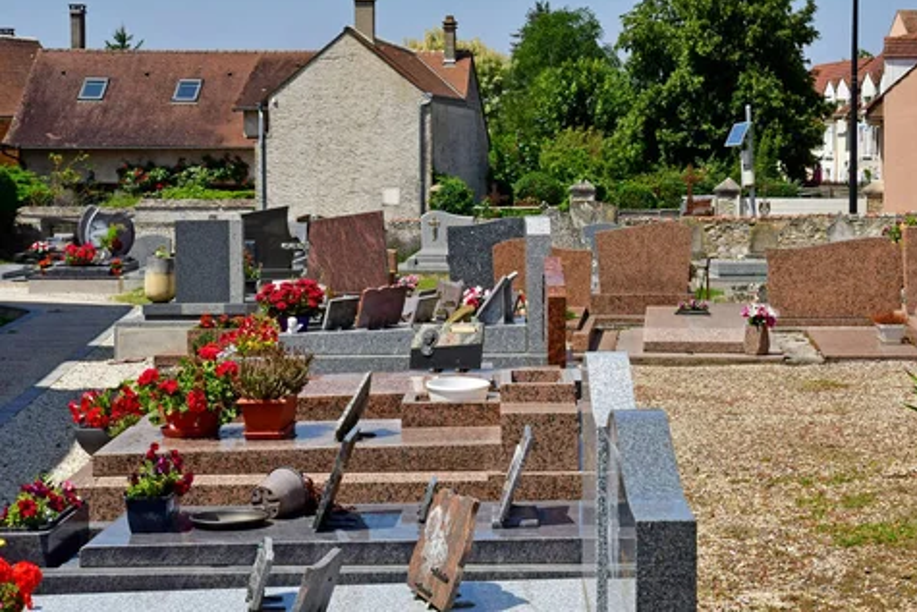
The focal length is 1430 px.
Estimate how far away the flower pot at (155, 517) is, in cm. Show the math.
Edges: (126, 514), (179, 514)
Physical size ≈ 33.8 cm
Size in pixels = 179 - 126 = 53 px
Depth = focal length × physical size / size in pixels = 1430 × 33.8 / 53 = 912.0 cm
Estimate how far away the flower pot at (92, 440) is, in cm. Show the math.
Edges: (75, 438), (111, 438)
Physical size ≈ 29.8 cm
Size in pixels = 111 - 75 = 36 px
Depth = focal length × physical size / size in pixels = 1430 × 29.8 / 36 = 1183.7 cm
